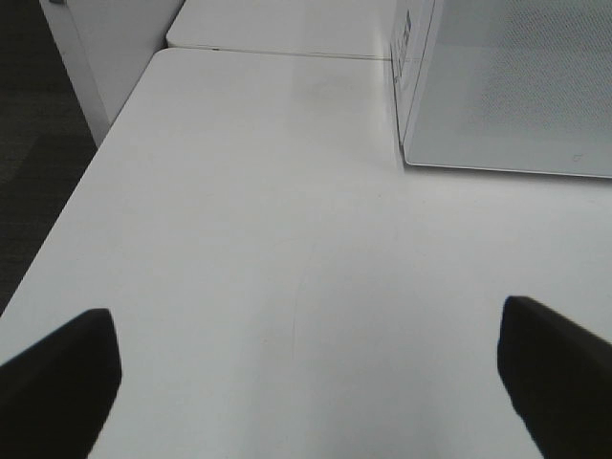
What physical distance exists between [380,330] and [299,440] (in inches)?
4.32

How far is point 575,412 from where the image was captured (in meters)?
0.092

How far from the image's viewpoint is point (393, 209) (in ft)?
1.620

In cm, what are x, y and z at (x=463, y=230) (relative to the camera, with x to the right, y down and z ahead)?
(16.0, 2.2, 47.7)

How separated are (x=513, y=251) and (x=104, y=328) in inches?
16.84

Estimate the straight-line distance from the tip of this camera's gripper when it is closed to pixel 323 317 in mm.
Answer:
292

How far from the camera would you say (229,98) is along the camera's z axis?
2.043 ft

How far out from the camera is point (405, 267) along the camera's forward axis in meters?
0.445

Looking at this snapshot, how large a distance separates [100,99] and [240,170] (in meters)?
0.184

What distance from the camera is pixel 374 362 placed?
37.9cm

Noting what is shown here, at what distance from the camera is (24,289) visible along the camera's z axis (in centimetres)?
41.9

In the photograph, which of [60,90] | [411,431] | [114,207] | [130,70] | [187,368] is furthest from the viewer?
[60,90]

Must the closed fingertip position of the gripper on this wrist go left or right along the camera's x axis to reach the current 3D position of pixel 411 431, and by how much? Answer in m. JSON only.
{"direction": "right", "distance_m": 0.078}

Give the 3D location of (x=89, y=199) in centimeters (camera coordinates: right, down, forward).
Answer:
(-22.4, -1.0, 49.5)

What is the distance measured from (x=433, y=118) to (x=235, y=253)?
0.782 ft

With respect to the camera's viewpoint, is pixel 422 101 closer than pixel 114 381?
No

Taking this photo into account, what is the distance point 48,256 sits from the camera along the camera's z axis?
44.4 cm

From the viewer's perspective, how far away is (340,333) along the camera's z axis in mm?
396

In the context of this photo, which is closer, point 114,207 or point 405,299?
point 405,299

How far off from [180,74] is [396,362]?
48.6cm

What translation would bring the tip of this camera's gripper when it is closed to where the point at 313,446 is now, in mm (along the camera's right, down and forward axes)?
(6, 136, 216)

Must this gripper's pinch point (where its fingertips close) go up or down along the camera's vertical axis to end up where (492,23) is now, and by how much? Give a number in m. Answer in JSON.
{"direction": "up", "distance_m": 0.188}

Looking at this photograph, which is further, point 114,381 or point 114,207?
point 114,207

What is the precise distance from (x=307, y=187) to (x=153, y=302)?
0.198 metres

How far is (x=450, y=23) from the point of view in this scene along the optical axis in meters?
0.404

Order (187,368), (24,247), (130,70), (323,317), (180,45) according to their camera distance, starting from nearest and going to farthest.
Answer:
(187,368) < (323,317) < (130,70) < (180,45) < (24,247)

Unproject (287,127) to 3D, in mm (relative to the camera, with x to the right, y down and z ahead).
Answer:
(-21, -101, 585)
